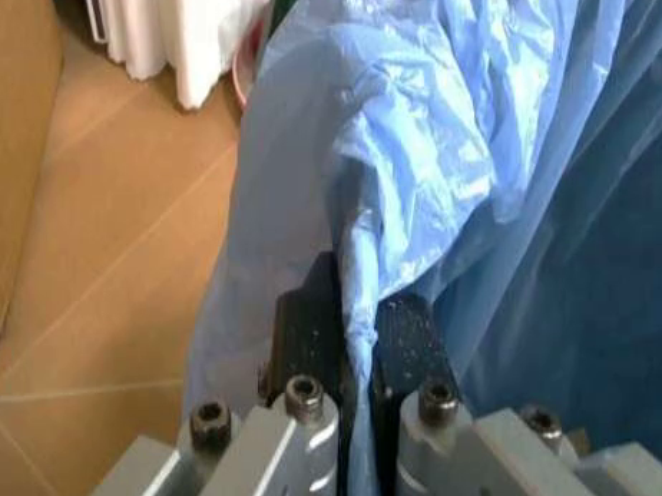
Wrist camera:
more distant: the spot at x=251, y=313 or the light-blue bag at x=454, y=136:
The spot at x=251, y=313
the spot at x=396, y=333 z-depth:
104mm
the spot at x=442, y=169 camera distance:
119mm
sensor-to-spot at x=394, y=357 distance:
98mm
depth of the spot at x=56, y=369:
412mm
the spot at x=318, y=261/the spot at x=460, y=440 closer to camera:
The spot at x=460, y=440
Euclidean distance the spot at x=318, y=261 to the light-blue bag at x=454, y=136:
41mm
